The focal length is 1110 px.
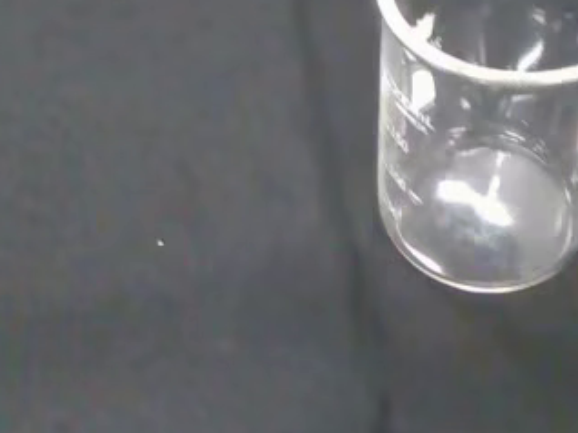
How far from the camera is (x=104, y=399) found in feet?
1.03

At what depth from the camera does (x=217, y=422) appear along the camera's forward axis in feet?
1.02

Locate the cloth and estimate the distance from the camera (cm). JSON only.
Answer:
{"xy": [19, 288], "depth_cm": 33.1}

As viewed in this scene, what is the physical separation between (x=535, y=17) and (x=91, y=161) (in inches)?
5.72

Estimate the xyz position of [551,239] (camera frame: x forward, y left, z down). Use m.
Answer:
(0.310, -0.074, 0.006)

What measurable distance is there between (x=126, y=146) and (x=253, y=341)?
3.11 inches

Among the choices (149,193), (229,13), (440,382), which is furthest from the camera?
(229,13)

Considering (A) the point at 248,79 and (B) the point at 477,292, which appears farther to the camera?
(A) the point at 248,79

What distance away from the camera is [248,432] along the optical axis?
0.31 m

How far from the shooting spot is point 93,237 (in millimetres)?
339

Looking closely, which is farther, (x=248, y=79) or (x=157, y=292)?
(x=248, y=79)

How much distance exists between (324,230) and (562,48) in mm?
91

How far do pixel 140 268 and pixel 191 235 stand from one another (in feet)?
0.06

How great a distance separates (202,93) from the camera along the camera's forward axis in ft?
1.19

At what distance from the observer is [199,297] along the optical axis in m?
0.33

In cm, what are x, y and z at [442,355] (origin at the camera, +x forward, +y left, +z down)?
(31.8, -4.4, 4.0)

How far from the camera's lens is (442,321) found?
0.32 metres

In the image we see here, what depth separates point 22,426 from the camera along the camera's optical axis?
0.31m
